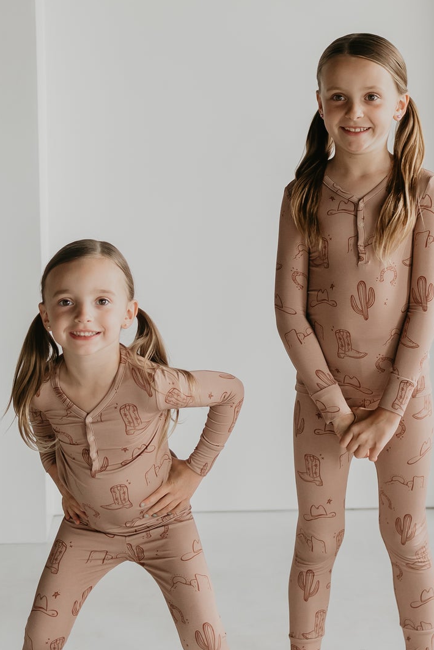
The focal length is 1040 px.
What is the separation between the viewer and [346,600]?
2.72 meters

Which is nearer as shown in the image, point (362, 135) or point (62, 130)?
point (362, 135)

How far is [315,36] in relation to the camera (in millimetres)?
3049

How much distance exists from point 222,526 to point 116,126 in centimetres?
125

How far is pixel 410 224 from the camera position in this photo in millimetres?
1923

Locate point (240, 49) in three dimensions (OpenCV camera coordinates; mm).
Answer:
(69, -824, 3054)

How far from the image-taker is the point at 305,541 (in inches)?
83.4

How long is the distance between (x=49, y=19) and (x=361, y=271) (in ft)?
5.16

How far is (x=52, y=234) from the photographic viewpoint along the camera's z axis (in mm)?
3170

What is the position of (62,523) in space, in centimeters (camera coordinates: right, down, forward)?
(-29, 37, 201)

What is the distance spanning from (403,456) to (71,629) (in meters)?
0.87

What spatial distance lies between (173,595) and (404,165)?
91 cm

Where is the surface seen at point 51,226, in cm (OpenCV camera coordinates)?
(-50, -30, 317)

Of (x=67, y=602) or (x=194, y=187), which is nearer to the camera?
(x=67, y=602)

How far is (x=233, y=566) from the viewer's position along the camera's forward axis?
295cm

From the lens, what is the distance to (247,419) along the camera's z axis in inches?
129

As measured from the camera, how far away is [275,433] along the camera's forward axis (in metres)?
3.28

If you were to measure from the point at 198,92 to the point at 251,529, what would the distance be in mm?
1318

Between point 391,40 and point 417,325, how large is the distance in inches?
58.3

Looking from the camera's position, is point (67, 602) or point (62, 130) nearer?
point (67, 602)

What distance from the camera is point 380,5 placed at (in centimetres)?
304
